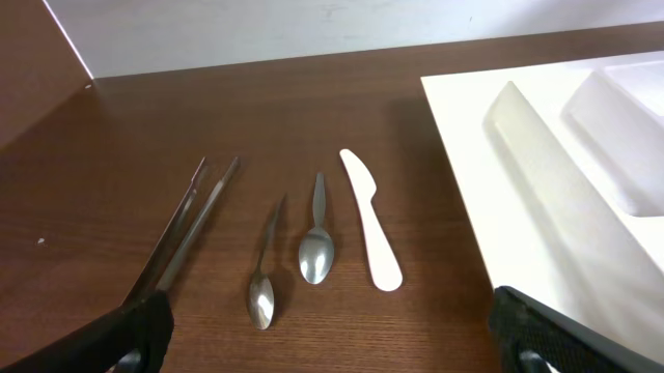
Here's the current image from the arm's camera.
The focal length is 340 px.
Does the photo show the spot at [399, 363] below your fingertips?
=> Yes
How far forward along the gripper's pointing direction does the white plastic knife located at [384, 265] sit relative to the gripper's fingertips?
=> ~14.0 cm
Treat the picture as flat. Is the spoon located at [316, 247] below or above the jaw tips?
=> Above
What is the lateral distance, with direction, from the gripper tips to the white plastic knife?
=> Right by 4.1 cm
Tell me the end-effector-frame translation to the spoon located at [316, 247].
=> Left by 1.3 cm; down by 9.0 cm; forward by 15.2 cm
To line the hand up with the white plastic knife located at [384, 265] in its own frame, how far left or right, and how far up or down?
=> Right by 4.1 cm; down by 9.9 cm
